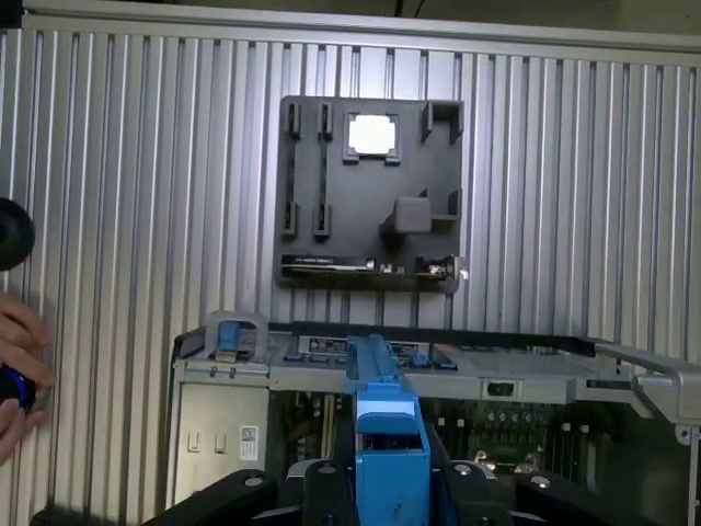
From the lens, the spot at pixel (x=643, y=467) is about 0.393 meters away.
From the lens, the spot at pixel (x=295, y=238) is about 0.477 meters away.
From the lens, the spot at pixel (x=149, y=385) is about 0.482 meters away.
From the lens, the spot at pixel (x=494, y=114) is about 0.496 meters away.
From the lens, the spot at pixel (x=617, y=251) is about 0.495 meters away.
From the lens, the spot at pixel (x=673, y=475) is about 0.355 meters away.
